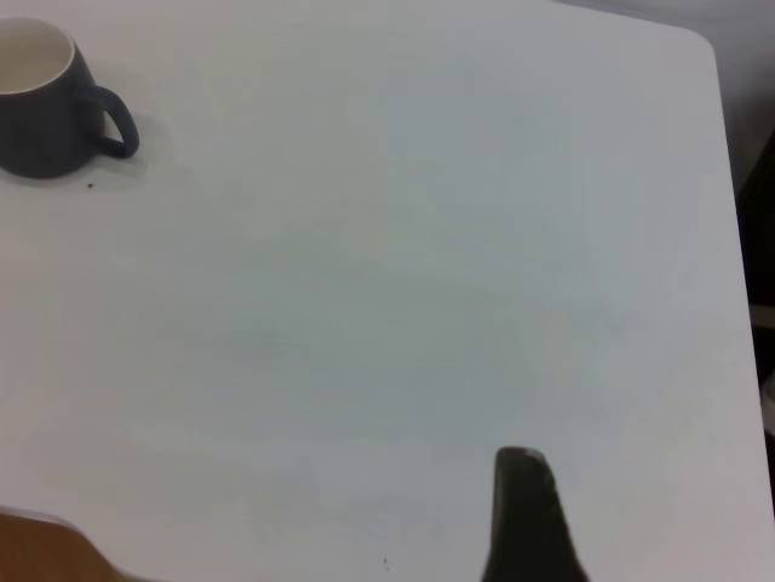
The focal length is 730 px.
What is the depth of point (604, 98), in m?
0.675
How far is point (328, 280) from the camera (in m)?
0.547
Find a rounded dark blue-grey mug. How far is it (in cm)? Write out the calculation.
Position in the image: (55, 108)
Opposite edges: (69, 35), (69, 171)
Size in pixels = 171 - 35 = 136 px
Real size ~ 9.9 cm
Distance from the camera = focal length * real size / size in pixels = 730 * 9.9 / 136 = 53.1 cm
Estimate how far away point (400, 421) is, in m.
0.497
